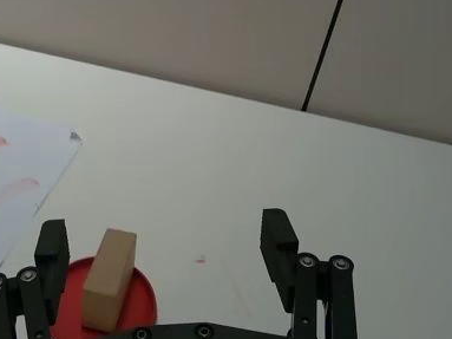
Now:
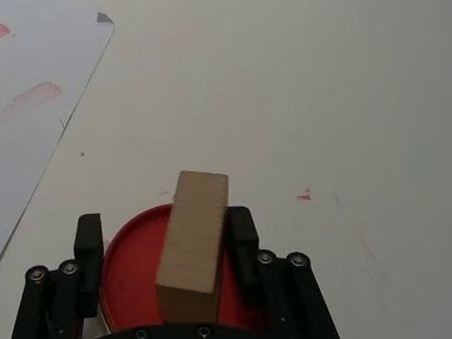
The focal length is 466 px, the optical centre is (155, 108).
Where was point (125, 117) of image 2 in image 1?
[81, 202]
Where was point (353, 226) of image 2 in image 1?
[234, 280]
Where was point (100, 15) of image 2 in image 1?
[73, 134]
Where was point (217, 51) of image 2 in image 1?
[152, 161]
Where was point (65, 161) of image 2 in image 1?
[36, 229]
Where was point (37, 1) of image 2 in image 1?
[28, 123]
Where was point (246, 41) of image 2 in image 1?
[174, 155]
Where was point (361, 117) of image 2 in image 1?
[251, 209]
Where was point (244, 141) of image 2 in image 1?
[164, 221]
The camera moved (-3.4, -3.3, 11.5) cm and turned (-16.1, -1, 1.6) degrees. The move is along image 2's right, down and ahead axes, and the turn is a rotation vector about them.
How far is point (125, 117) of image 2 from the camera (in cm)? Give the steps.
In image 1: (81, 202)
Lens distortion: small
Without the rotation = (81, 202) rotated by (16.1, 1, -1.6) degrees = (91, 72)
Disparity in y = 72 − 117 = -45 px
Pixels from centre = 72 − 108 = -36 px
Depth = (focal length × move down − pixels from centre × move ahead) ÷ disparity = (466 × (-3.3) − (-36) × 11.5) ÷ (-45) = (-1537.8 − (-414)) ÷ (-45) = -1123.8 ÷ (-45) = 25.0 cm
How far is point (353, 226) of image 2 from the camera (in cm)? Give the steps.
In image 1: (234, 280)
Lens distortion: small
Without the rotation = (234, 280) rotated by (16.1, 1, -1.6) degrees = (240, 140)
Disparity in x = 240 − 353 = -113 px
Pixels from centre = 240 − 155 = 85 px
Depth = (focal length × move right − pixels from centre × move ahead) ÷ disparity = (466 × (-3.4) − 85 × 11.5) ÷ (-113) = (-1584.4 − 977.5) ÷ (-113) = -2561.9 ÷ (-113) = 22.7 cm
